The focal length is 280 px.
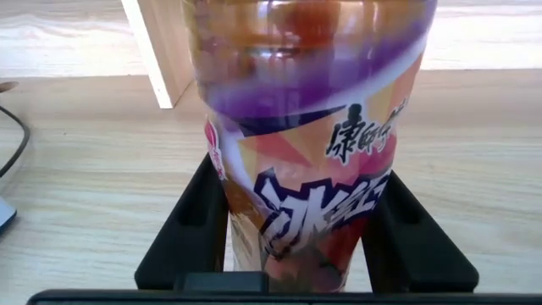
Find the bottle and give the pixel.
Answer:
[313, 169]

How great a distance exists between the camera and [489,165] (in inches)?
9.03

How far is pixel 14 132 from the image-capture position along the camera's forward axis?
1.085 ft

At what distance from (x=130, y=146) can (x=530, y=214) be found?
349 mm

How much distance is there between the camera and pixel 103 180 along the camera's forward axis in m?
0.26

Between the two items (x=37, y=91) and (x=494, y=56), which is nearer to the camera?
(x=494, y=56)

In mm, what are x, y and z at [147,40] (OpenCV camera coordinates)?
(-129, -120, 290)

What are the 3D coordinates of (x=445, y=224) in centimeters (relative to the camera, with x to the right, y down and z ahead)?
(12.5, 5.1, 19.4)

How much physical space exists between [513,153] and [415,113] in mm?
90

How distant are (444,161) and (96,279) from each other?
28.4 centimetres

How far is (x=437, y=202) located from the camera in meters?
0.21

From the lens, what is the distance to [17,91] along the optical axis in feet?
1.36

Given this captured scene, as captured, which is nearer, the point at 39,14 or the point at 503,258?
the point at 503,258

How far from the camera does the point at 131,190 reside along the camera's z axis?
24.2 centimetres

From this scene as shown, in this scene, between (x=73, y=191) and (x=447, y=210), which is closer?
(x=447, y=210)

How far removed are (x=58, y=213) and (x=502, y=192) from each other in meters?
0.36

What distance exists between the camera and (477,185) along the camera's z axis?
0.22 m

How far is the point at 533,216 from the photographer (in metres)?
0.19
